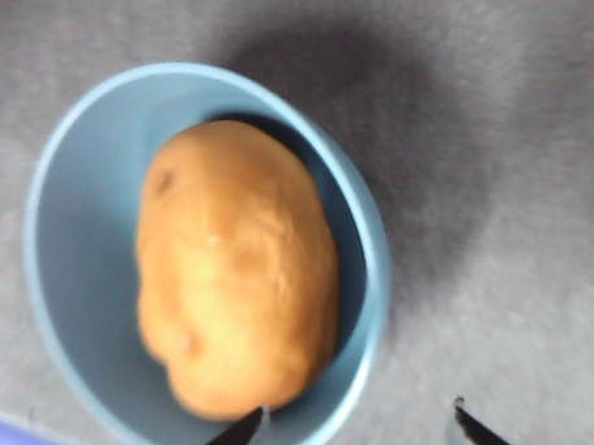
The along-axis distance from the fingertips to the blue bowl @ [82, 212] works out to 7.9 cm.
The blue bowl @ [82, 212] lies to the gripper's left.
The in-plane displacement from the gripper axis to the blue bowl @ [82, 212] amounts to 9.3 cm left and 3.1 cm up.
